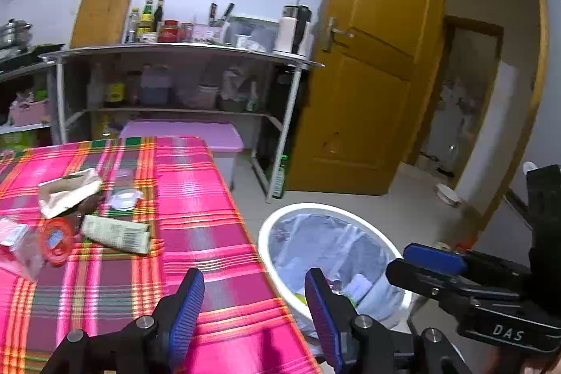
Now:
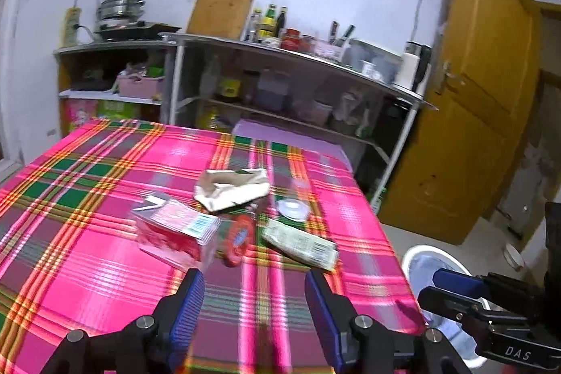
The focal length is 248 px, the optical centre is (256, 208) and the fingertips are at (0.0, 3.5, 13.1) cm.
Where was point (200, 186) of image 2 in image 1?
[43, 199]
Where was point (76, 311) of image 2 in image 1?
out of view
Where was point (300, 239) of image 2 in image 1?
[113, 227]
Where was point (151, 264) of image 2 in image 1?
[3, 278]
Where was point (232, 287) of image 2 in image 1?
[55, 285]
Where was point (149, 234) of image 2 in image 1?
out of view
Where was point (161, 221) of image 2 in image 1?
out of view
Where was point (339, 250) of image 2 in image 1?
[165, 230]
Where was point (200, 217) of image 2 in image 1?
[17, 228]
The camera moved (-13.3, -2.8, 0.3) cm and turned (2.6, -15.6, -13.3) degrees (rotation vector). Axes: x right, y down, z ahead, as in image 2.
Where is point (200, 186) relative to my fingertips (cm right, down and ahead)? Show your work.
Same point in image 1: (43, 199)
Lens distortion: too large to triangulate
Depth ≈ 30.2 cm
Right of the camera = (x − centre x) × depth ÷ focal length = (200 − 256) × 30.2 ÷ 248 = -6.8 cm
Down from the camera = (y − centre y) × depth ÷ focal length = (186 − 208) × 30.2 ÷ 248 = -2.7 cm
Offset = (right, down, depth) − fingertips = (-6.8, -2.7, 30.2) − (0.0, 3.5, 13.1) = (-6.8, -6.2, 17.1) cm
Between the fingers? no
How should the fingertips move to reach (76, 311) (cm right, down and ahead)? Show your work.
Same point in image 1: out of view, so can't triangulate
Depth ≈ 15.3 cm
Right of the camera ≈ -15.0 cm
Down from the camera ≈ 8.5 cm
Offset = (right, down, depth) − fingertips = (-15.0, 8.5, 15.3) − (0.0, 3.5, 13.1) = (-15.0, 5.0, 2.2) cm
Between the fingers? no
